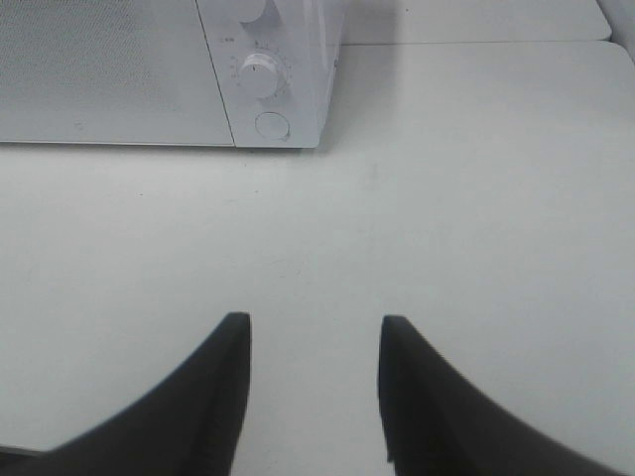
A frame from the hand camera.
how much deeper in the frame is pixel <516, 68> than pixel <591, 141>
Measure in metres. Round it.
It's 0.10 m farther away.
Is pixel <555, 55> farther from the camera than pixel <273, 135>? Return a boolean.
true
How far into the scene is pixel <614, 414>, counting from the camera (metres)? Round it.
It's roughly 0.34 m from the lens.
